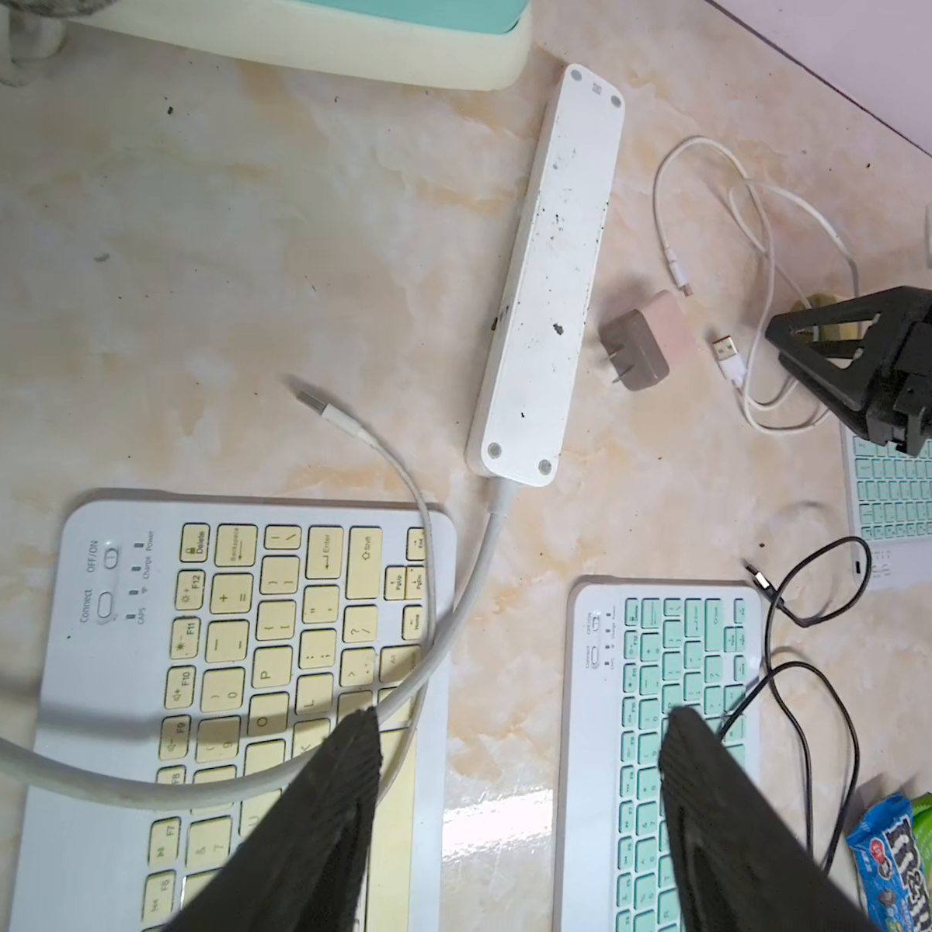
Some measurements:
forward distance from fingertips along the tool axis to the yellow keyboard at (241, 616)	96 millimeters
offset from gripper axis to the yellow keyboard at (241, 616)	110 millimeters to the left; 63 millimeters down
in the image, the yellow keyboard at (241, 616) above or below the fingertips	above
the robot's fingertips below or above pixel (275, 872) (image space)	above
